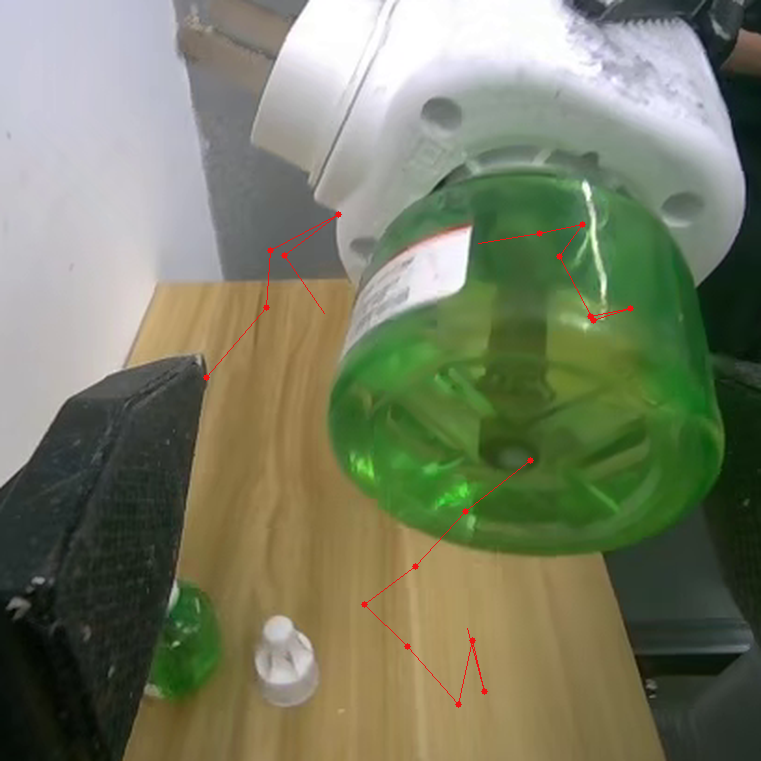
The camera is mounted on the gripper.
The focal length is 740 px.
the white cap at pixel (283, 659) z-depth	0.32 m
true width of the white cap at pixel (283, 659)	0.03 m
